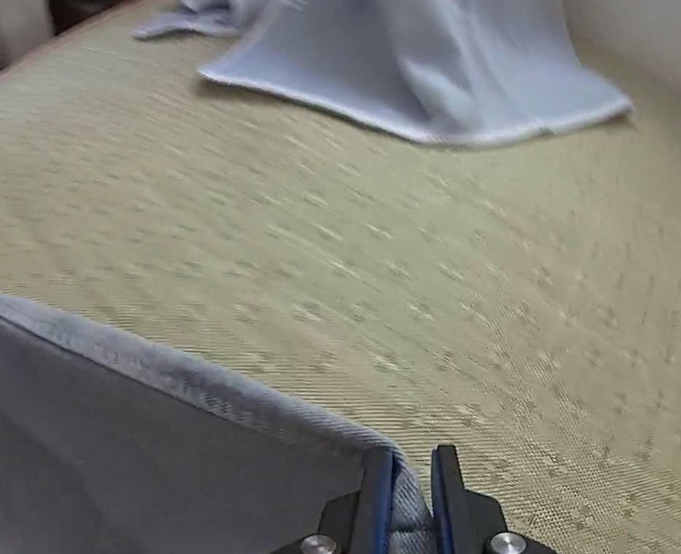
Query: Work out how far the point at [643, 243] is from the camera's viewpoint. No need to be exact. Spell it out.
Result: Forty-one centimetres.
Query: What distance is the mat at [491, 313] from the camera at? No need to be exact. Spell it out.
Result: Thirty-four centimetres.
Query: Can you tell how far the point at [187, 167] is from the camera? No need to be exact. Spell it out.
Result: Forty-four centimetres.
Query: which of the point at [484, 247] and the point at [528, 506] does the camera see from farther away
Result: The point at [484, 247].
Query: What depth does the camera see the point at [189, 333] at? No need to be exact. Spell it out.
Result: Thirty-two centimetres.
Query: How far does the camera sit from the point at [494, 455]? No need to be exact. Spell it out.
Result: Twenty-six centimetres.
